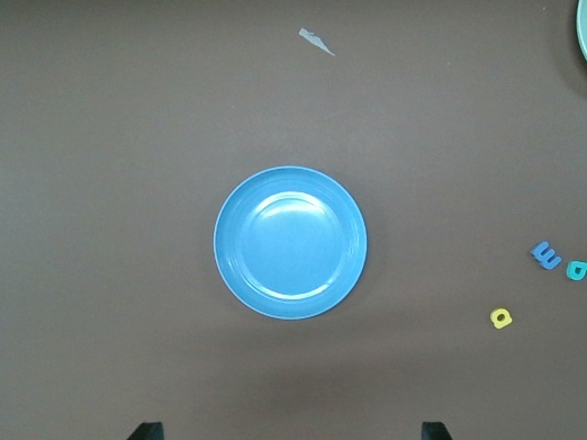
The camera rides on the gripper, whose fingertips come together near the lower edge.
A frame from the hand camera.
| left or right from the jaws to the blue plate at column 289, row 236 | left |
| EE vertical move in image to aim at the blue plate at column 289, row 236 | up |
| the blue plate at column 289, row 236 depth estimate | 58.1 centimetres |
